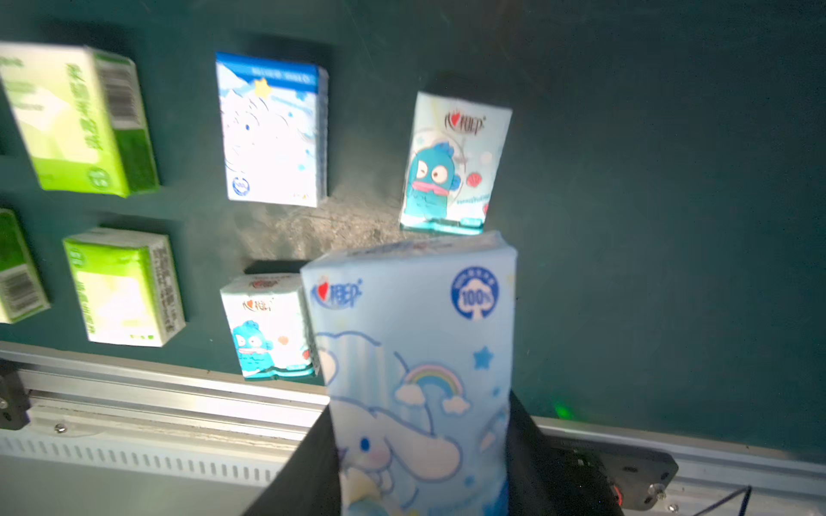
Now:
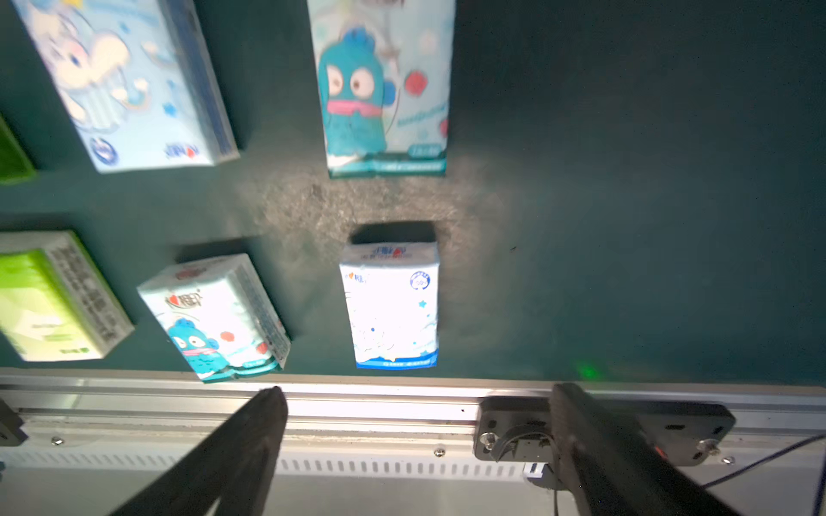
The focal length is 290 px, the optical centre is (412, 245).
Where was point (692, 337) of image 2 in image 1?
[644, 390]
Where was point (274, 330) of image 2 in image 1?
[314, 340]
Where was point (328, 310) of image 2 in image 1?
hidden
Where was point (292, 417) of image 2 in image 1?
[302, 427]
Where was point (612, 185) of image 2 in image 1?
[592, 263]
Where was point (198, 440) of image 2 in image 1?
[204, 442]
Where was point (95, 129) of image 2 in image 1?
[241, 171]
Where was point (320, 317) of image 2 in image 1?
hidden
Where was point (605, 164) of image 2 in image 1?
[588, 248]
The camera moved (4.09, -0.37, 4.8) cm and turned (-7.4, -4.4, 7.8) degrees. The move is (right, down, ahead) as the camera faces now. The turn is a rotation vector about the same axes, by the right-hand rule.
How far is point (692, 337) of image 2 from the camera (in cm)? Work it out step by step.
Same point in image 1: (644, 390)
Lens distortion: small, but non-square pixels can throw off triangulation
Depth by eye ≈ 20.3 cm
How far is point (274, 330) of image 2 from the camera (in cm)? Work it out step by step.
Same point in image 1: (314, 340)
Lens distortion: small
Without the rotation = (314, 340) rotated by (7.4, 4.4, -7.8) degrees = (352, 309)
Parallax in x = 352 - 274 = 78 px
Pixels from centre = 352 - 412 = -60 px
Depth = (focal length * move right - pixels from centre * move ahead) / parallax = (290 * 4.09 - (-60) * 4.8) / 78 = (1186.1 - (-288)) / 78 = 1474.1 / 78 = 18.9 cm
